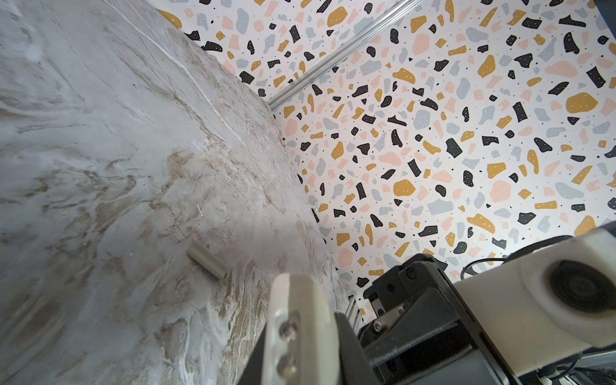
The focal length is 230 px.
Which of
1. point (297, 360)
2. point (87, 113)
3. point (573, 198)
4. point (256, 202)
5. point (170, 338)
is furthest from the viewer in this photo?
point (573, 198)

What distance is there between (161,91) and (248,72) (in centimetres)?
43.3

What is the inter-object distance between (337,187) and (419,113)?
0.350 m

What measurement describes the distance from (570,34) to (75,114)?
1104mm

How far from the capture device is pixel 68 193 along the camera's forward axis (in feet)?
0.639

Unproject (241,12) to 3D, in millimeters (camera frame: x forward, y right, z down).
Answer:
(567, -162, -409)

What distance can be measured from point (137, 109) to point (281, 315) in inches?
13.66

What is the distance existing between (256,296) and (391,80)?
2.486 ft

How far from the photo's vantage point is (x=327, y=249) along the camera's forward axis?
2.449 ft

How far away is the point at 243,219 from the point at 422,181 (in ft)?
1.978

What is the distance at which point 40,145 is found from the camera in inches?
7.57

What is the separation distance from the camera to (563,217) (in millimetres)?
647

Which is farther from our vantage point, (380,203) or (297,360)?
(380,203)

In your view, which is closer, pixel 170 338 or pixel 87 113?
pixel 170 338

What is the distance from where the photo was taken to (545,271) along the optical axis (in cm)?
10.8

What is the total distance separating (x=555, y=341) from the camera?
11.2cm

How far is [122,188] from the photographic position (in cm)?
23.8

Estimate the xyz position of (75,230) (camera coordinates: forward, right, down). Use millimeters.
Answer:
(187, -195, 30)

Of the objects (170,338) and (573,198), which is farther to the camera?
(573,198)

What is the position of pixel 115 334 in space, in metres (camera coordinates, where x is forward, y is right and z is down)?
(0.181, -0.157, 0.108)

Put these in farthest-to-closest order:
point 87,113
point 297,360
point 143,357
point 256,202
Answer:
point 256,202, point 87,113, point 143,357, point 297,360

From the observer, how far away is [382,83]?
2.609 ft

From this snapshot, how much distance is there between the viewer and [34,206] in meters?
0.172
